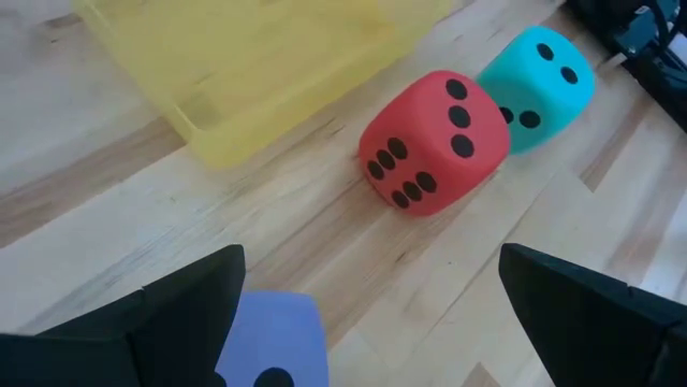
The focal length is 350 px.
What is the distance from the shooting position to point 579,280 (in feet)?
0.257

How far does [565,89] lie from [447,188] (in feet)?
0.468

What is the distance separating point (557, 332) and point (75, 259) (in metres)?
0.246

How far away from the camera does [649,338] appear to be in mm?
61

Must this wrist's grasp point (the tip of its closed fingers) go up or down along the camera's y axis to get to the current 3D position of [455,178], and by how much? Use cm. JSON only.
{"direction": "up", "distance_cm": 3.0}

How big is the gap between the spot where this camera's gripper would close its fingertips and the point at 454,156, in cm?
12.9

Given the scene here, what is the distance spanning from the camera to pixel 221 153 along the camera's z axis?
0.805 feet

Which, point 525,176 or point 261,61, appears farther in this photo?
point 525,176

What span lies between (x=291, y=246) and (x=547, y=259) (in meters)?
0.182

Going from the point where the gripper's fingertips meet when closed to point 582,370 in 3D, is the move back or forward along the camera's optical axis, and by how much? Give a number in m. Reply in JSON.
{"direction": "back", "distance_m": 0.033}

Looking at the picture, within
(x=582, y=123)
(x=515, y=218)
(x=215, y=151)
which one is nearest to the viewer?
(x=215, y=151)

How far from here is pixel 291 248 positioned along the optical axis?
24.8 cm

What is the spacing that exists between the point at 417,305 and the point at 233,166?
172 millimetres

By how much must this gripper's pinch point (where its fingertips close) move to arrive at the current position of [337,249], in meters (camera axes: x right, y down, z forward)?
(-0.016, 0.020, 0.149)

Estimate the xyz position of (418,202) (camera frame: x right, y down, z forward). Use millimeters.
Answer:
(52, 4, 249)

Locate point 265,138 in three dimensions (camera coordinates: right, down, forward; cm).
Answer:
(-6.1, -4.4, 26.4)

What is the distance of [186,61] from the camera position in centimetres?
26.8

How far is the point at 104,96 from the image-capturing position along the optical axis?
24.2 centimetres

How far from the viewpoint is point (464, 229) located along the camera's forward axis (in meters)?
0.298

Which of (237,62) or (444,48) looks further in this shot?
(444,48)

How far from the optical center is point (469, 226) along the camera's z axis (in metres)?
0.301

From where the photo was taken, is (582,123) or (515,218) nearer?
(515,218)

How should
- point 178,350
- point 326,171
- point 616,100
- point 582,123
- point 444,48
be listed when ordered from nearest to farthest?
point 178,350 < point 326,171 < point 444,48 < point 582,123 < point 616,100

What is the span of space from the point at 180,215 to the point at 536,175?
1.055 feet

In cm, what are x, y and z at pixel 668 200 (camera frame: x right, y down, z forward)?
(37.1, 0.4, 39.5)

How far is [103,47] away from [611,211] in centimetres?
48.5

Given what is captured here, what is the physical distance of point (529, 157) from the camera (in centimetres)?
34.9
